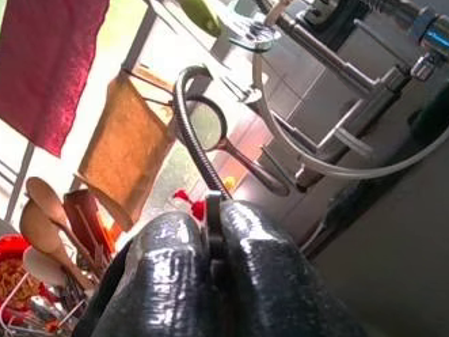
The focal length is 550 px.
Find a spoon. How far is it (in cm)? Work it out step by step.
Position in the image: (34, 224)
Edge pixels: (22, 212), (80, 271)
Span in pixels = √((80 - 22)² + (271 - 212)²) = 83 px
Actual span ≈ 12.9 cm
Depth = focal length · actual span / span in pixels = 550 · 12.9 / 83 = 85.5 cm
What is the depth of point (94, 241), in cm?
88.0
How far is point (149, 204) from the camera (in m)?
0.921
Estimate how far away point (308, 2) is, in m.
0.601
